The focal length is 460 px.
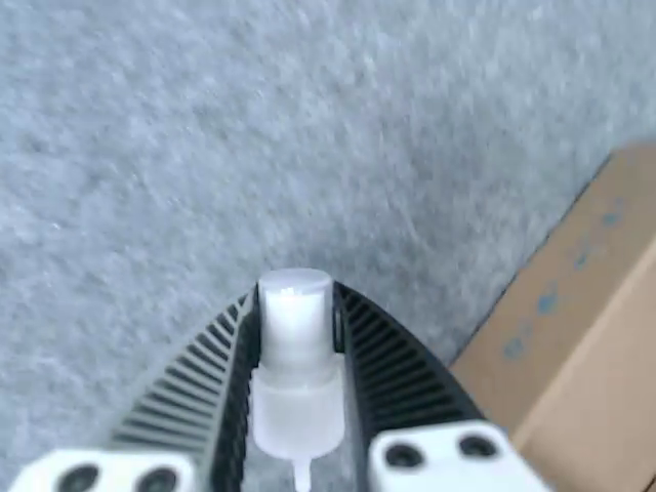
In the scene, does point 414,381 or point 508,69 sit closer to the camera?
point 414,381

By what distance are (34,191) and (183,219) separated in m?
0.050

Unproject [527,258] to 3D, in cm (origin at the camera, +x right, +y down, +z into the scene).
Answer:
(8.2, 0.4, 19.2)

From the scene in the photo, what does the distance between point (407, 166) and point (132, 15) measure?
0.108 metres

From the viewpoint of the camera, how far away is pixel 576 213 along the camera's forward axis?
0.190 meters

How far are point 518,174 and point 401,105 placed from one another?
0.056m

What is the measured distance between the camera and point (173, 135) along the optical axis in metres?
0.161

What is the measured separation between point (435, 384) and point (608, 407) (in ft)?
0.557

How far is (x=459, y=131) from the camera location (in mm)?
179

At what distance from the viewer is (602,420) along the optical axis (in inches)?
8.39

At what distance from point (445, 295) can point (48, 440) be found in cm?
15.6

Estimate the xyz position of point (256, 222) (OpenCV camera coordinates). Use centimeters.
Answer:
(-2.6, -1.0, 16.9)

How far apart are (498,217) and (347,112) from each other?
2.91 inches

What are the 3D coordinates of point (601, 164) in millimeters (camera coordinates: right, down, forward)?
(113, -36, 192)

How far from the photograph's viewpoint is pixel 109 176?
0.523 ft

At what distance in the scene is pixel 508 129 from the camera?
18.3 centimetres

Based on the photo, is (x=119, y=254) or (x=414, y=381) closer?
(x=414, y=381)

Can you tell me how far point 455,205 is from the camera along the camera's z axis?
0.599 ft

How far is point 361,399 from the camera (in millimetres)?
90

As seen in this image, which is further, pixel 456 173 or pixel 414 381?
pixel 456 173

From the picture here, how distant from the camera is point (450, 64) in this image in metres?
0.175
